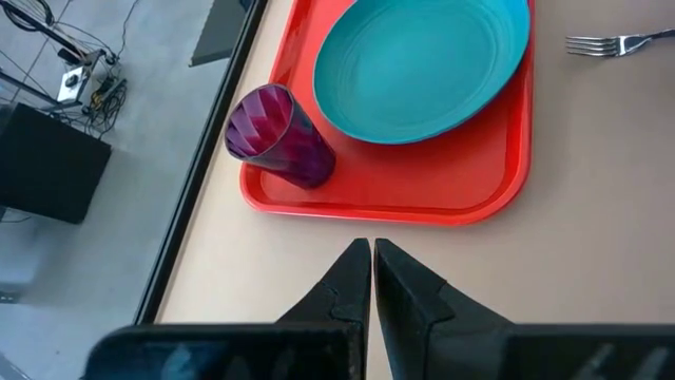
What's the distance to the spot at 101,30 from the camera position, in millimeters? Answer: 3223mm.
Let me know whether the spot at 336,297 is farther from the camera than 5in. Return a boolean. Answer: False
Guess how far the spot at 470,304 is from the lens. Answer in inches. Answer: 2.5in.
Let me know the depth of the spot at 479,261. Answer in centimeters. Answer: 31.3cm.
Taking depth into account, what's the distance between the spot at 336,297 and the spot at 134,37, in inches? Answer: 147.2in.
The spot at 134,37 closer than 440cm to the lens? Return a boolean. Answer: True
